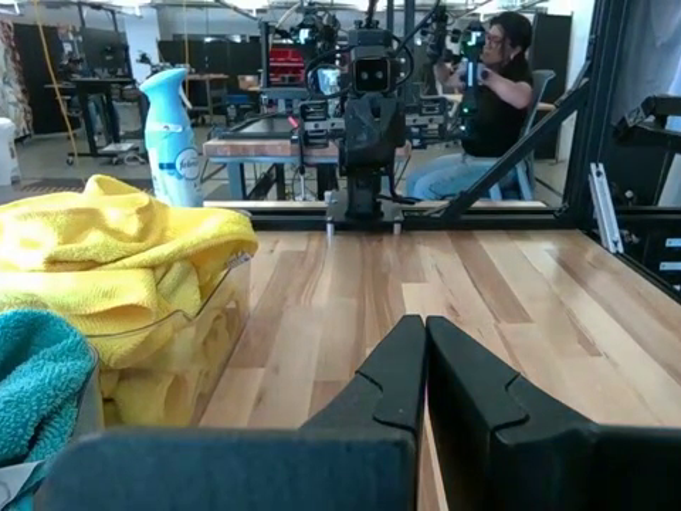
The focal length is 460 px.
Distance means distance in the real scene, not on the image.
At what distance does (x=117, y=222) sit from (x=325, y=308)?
0.771 feet

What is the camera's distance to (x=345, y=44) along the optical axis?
589 millimetres

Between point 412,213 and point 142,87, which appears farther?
point 412,213

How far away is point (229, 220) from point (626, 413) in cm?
34.4

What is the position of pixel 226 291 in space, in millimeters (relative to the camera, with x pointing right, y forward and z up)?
(-101, 423, -32)

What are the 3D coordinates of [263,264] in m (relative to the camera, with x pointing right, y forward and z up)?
(-0.102, 0.632, -0.012)

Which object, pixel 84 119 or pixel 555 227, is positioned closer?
pixel 555 227

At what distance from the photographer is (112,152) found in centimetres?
466.4

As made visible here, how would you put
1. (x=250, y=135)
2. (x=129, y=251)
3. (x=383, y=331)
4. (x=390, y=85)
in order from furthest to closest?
(x=250, y=135), (x=390, y=85), (x=383, y=331), (x=129, y=251)

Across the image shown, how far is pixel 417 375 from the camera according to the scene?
0.073 meters

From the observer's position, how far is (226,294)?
1.392 feet

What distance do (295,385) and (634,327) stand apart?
1.142 ft

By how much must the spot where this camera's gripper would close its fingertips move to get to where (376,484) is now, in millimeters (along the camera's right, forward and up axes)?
(-18, -73, 2)

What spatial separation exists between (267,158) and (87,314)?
1.486m

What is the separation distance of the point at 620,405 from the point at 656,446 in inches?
14.90

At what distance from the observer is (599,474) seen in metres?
0.034

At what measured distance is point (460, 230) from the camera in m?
0.735

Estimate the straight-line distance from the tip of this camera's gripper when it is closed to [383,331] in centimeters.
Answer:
35.6

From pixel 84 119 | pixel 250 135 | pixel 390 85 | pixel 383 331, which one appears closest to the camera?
pixel 383 331

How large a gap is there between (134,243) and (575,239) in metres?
0.621

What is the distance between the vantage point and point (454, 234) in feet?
2.365

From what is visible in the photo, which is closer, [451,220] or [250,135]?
[451,220]

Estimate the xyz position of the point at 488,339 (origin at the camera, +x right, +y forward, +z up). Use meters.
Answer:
(0.145, 0.436, -0.082)

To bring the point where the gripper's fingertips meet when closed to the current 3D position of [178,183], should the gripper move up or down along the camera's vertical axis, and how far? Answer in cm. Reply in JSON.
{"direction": "up", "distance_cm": 11.4}

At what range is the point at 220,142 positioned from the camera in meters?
1.736

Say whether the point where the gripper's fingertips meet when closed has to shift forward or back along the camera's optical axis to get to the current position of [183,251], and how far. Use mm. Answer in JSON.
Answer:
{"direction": "forward", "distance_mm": 231}

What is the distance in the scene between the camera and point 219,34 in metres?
4.334
